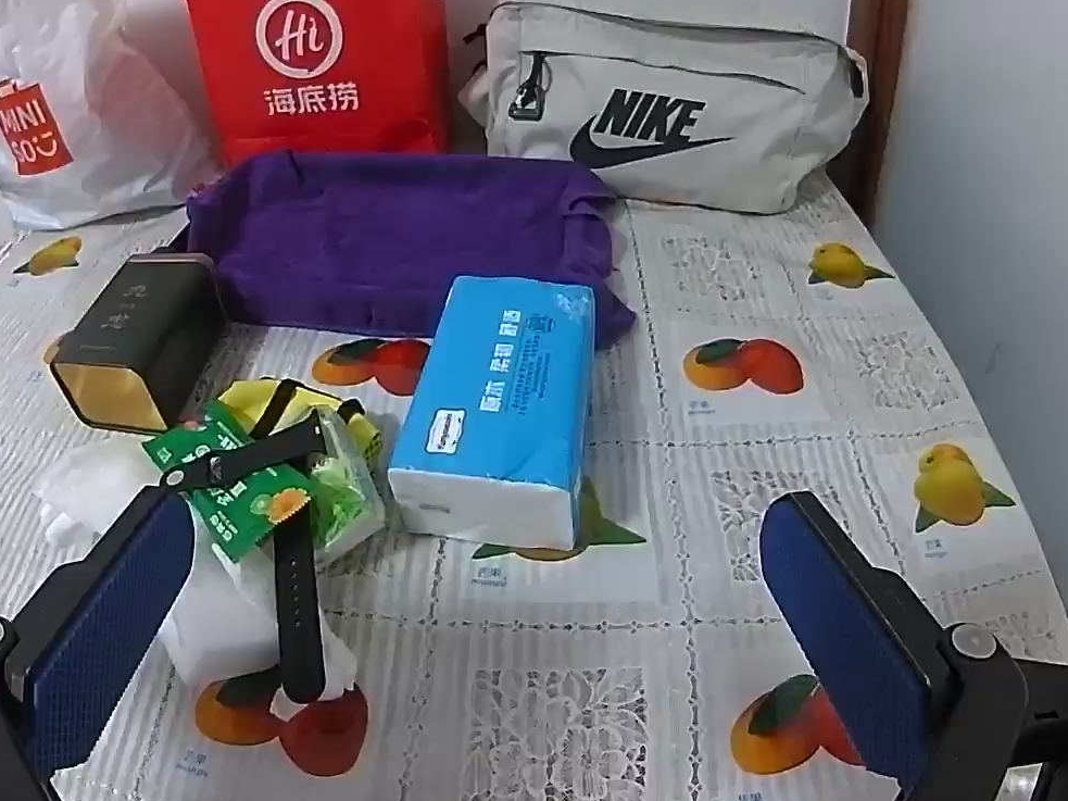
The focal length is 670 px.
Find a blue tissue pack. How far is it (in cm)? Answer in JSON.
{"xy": [498, 411], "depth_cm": 32.6}
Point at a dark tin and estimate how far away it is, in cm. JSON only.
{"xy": [139, 357], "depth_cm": 37.0}
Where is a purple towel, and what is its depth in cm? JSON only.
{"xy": [400, 237], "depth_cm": 56.1}
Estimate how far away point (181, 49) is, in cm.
68.7
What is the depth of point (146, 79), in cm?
57.7
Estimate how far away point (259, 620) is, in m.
0.266
